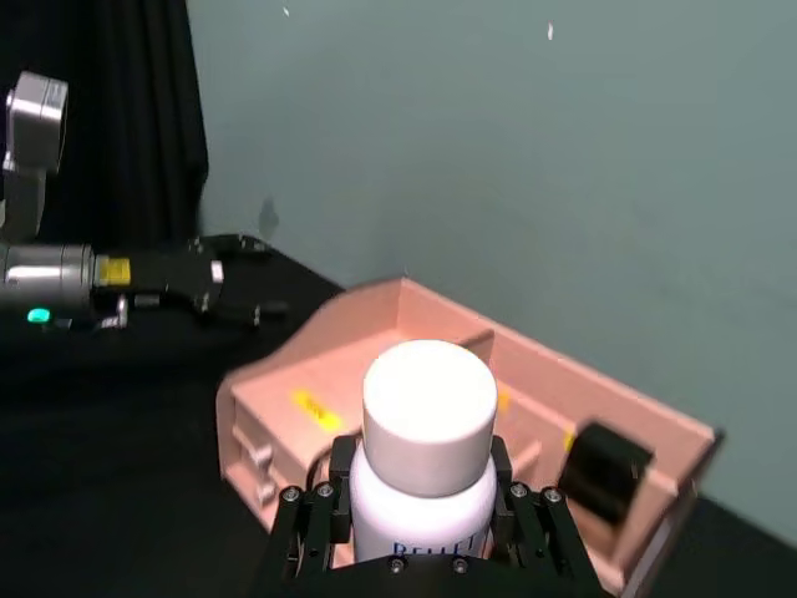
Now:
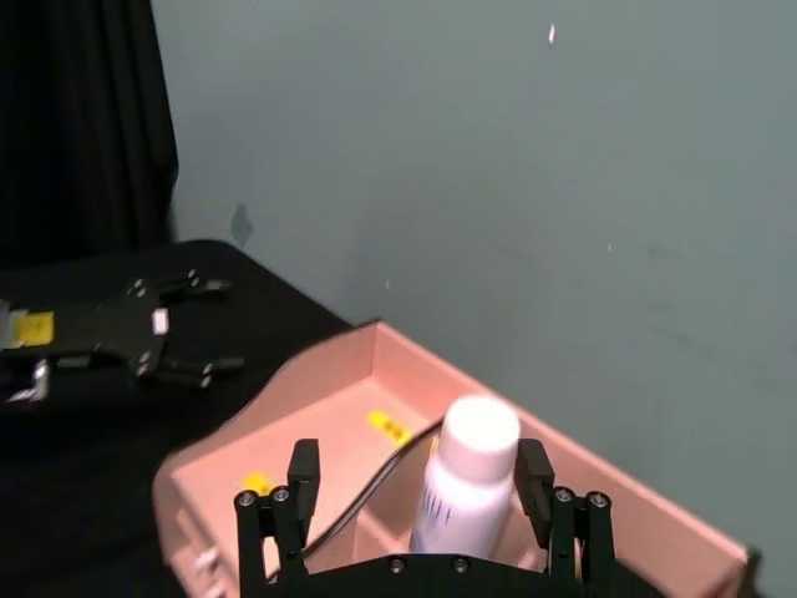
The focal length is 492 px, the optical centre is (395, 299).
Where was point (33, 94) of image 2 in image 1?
[81, 99]
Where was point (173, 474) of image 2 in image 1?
[233, 389]
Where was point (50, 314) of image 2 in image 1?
[126, 260]
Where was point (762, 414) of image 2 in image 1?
[738, 351]
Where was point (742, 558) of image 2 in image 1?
[711, 438]
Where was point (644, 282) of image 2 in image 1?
[634, 242]
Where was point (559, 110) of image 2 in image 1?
[559, 96]
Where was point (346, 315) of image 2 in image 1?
hidden
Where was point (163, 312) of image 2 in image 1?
[219, 264]
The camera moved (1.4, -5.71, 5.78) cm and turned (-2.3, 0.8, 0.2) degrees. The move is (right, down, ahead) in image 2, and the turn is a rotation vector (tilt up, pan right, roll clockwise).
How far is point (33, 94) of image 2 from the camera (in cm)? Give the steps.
Same point in image 1: (81, 99)
Lens distortion: small
Corrected for the turn = (81, 99) rotated by (2.3, -0.8, -0.2) degrees = (65, 75)
Parallax in x = 65 - 33 = 32 px
Pixels from centre = 65 - 395 = -330 px
Depth = (focal length * move right - pixels from centre * move ahead) / parallax = (492 * 1.4 - (-330) * 5.78) / 32 = (688.8 - (-1907.4)) / 32 = 2596.2 / 32 = 81.1 cm
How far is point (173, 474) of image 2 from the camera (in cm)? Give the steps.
Same point in image 1: (233, 389)
Lens distortion: small
Corrected for the turn = (233, 389) rotated by (2.3, -0.8, -0.2) degrees = (227, 370)
Parallax in y = 370 - 474 = -104 px
Pixels from centre = 370 - 299 = 71 px
Depth = (focal length * move down - pixels from centre * move ahead) / parallax = (492 * (-5.71) - 71 * 5.78) / (-104) = (-2809.32 - 410.38) / (-104) = -3219.7 / (-104) = 31.0 cm
